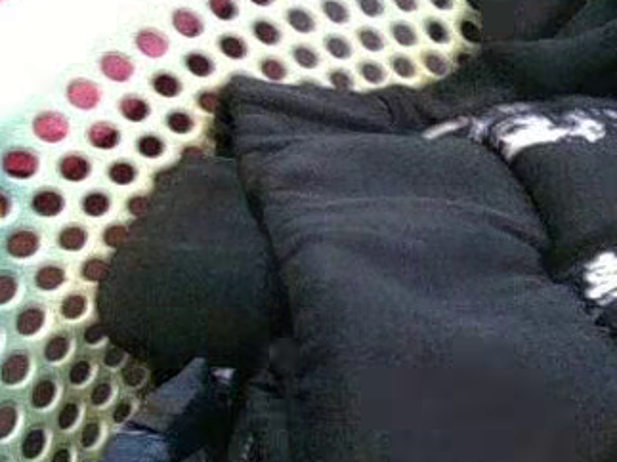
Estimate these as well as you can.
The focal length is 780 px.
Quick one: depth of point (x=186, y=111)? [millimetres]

193mm.

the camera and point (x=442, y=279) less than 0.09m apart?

No.

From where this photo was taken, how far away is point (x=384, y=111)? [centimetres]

19.4cm.

